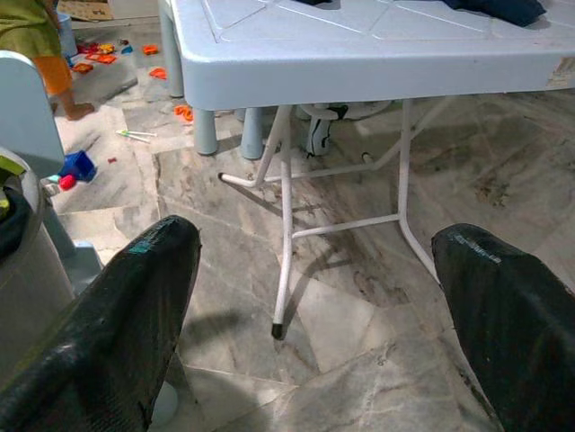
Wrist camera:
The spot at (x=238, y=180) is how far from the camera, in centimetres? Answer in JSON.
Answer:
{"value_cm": 118.9}
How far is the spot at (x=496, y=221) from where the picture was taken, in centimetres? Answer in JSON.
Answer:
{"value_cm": 123.1}
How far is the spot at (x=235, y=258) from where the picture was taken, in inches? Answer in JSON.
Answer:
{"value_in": 40.7}
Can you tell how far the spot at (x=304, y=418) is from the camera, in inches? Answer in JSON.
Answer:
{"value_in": 31.3}
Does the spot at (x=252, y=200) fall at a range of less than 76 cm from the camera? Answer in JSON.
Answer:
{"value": false}
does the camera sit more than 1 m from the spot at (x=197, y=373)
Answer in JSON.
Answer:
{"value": false}
